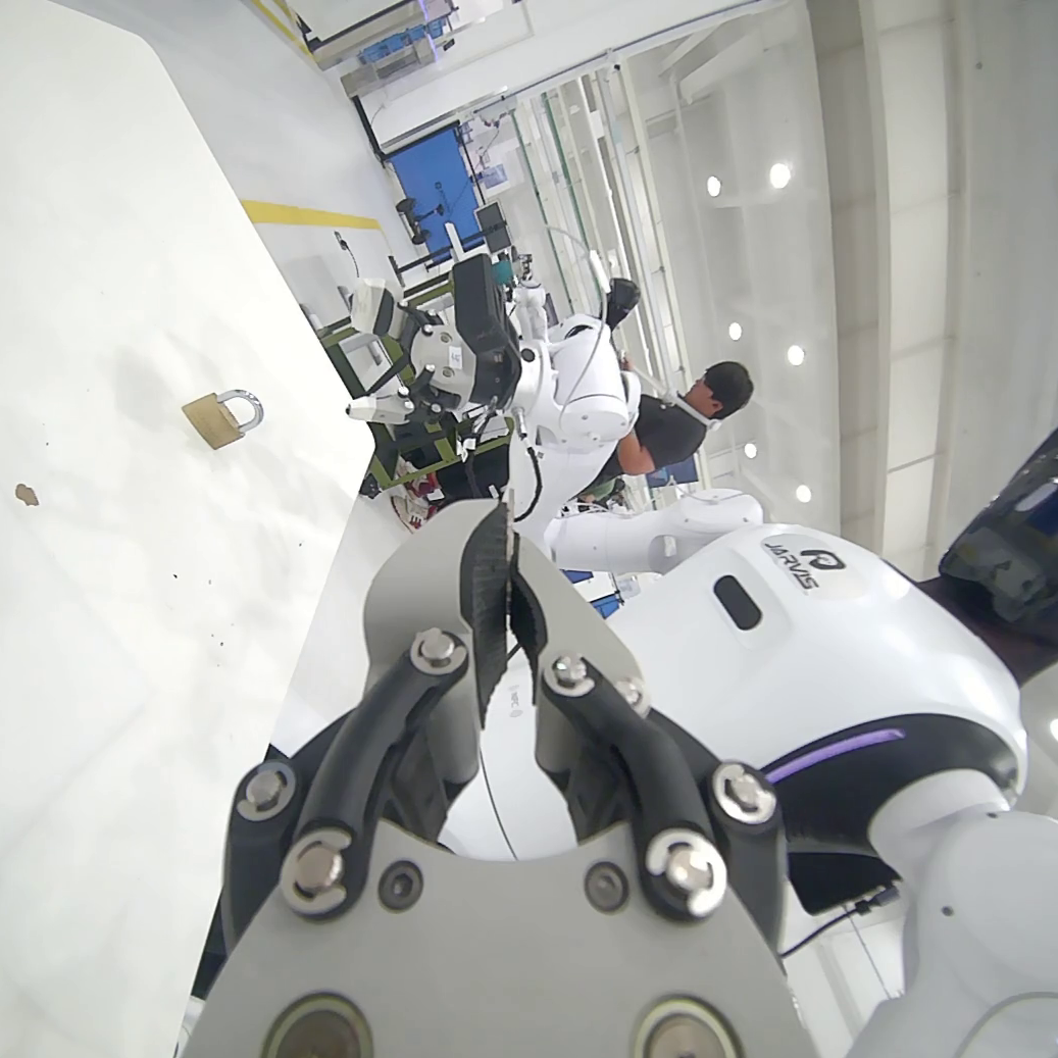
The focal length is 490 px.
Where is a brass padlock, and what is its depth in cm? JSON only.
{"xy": [213, 420], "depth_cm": 42.8}
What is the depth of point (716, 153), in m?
4.419
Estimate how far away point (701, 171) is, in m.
4.666
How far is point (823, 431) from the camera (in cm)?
458.7
